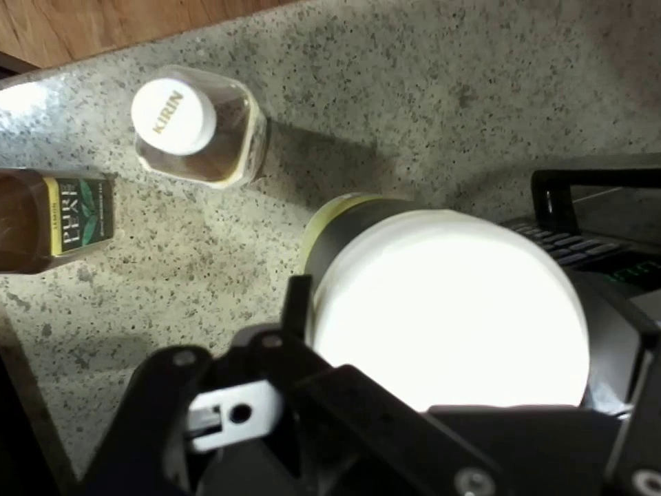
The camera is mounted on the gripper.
Question: Quick one: the spot at pixel (40,420) or the spot at pixel (568,214), which is farther out from the camera?
Answer: the spot at pixel (40,420)

Question: In this picture, how far from the camera is the spot at pixel (635,292)?
Answer: about 0.205 m

Question: Is distance camera to the spot at pixel (318,83) smaller than 0.9 m?
Answer: yes

Question: Could you estimate how far the spot at pixel (359,120) is from the camera?
Answer: about 0.433 m

Question: Of the two, the spot at pixel (178,384) and the spot at pixel (44,70), which is closest to the camera?
Answer: the spot at pixel (178,384)

Question: Give me the direct distance from the spot at pixel (178,384) to the spot at pixel (635,292).
Answer: about 0.188 m

Question: Distance of the spot at pixel (359,120) relative to the spot at pixel (44,70)?
Answer: about 0.255 m

